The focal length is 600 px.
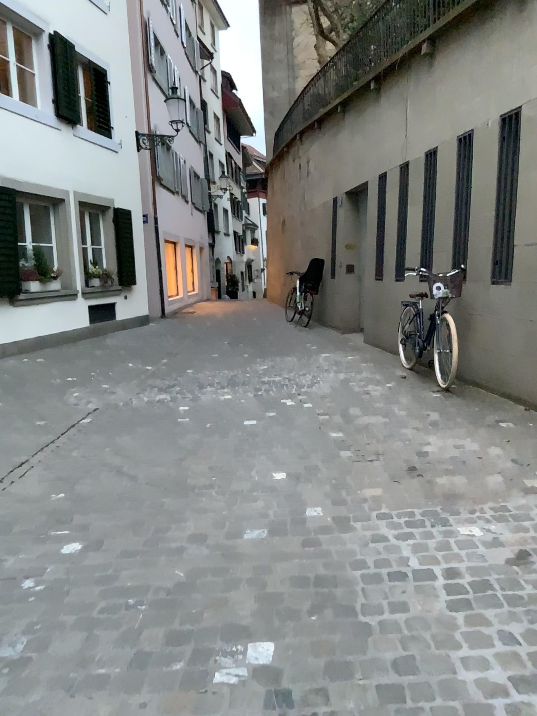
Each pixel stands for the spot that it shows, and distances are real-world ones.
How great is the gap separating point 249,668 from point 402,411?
3023 millimetres

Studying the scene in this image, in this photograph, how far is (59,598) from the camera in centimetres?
236

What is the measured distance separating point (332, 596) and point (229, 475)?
1435 mm

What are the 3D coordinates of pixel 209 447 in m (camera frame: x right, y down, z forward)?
(-0.40, 0.67, 4.11)

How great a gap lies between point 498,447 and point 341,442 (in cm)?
99

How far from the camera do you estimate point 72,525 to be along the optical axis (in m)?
3.03

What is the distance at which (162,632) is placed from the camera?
6.85 feet

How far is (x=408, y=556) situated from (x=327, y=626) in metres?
0.57

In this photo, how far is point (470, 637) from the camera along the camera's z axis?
1.93 m

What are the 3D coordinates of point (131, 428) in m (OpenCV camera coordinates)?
(-1.07, 0.62, 4.71)

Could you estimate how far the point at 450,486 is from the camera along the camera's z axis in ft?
10.3

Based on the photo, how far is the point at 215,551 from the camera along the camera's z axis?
2652 millimetres

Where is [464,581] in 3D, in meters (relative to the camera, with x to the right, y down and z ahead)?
(0.74, 0.87, 2.25)

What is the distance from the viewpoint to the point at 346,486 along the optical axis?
3.27 metres

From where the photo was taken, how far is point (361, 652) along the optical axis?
1911 millimetres

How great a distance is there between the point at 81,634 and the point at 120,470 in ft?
5.66

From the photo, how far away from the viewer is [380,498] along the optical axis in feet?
10.1
